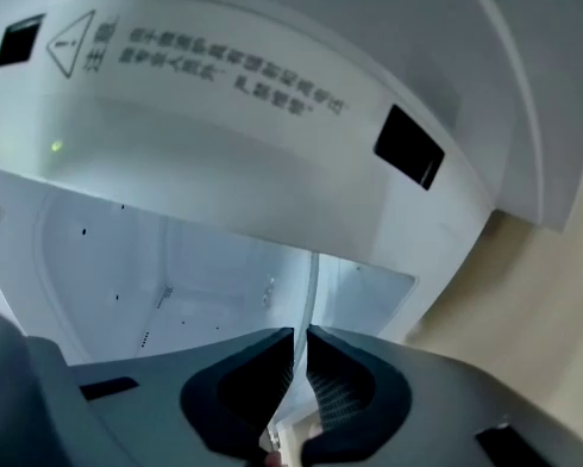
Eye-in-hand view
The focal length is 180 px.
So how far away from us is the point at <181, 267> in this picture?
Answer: 31.7 cm.
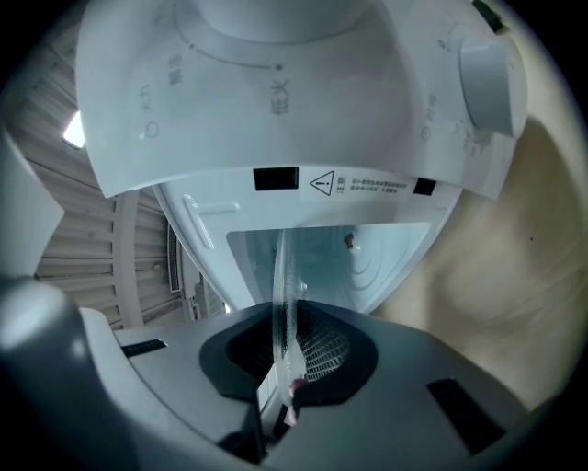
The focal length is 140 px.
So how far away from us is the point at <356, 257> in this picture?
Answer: 27.1 cm.
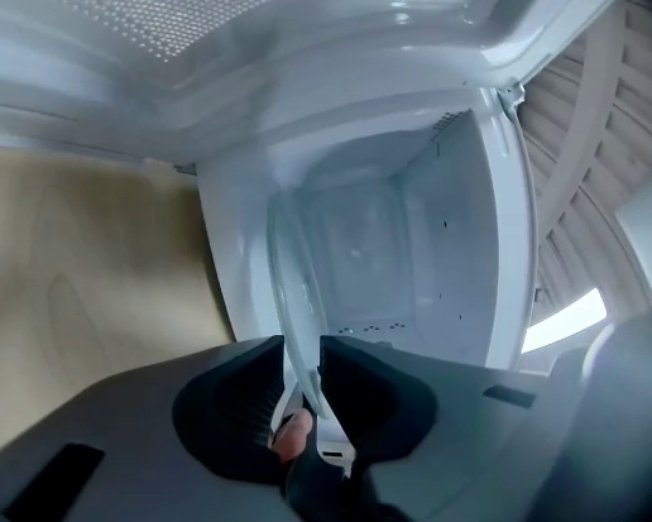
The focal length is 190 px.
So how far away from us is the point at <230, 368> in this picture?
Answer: 6.4 cm.
